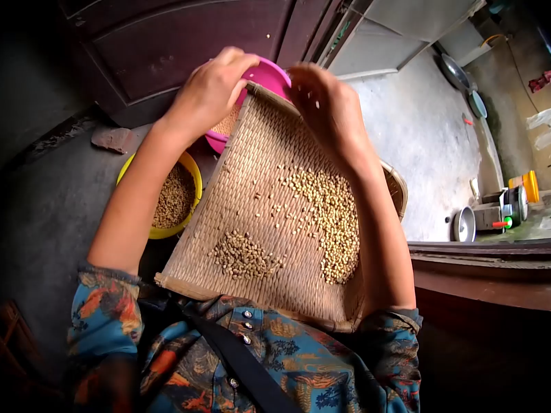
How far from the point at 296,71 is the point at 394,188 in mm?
338

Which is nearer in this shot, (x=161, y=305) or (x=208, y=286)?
(x=161, y=305)

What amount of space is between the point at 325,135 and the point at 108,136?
3.303ft

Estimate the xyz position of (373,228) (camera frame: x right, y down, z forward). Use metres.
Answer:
(0.112, 0.025, 0.223)

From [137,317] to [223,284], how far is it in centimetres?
19.8

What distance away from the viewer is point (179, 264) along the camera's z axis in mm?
369

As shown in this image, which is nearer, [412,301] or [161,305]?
[412,301]

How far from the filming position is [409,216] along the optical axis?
1174 mm

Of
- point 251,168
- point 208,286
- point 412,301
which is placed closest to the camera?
point 412,301

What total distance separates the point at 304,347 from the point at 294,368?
0.107ft

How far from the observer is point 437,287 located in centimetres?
28.1

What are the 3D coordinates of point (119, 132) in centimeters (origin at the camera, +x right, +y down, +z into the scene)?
(-71.3, -34.1, 73.8)

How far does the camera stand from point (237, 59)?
21.0cm

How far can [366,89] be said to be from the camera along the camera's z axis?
3.940 feet

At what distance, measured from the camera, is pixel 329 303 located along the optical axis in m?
0.421

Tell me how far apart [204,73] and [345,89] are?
0.497 ft

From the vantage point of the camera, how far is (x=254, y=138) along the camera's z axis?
436 mm

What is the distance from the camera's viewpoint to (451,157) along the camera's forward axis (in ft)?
4.549

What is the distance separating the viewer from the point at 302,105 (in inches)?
8.43

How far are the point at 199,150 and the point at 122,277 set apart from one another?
0.729 meters

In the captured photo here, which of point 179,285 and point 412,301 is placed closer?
point 412,301

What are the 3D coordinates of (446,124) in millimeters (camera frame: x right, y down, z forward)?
(1699, -807, 1467)

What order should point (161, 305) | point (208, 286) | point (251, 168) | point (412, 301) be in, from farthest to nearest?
1. point (251, 168)
2. point (208, 286)
3. point (161, 305)
4. point (412, 301)
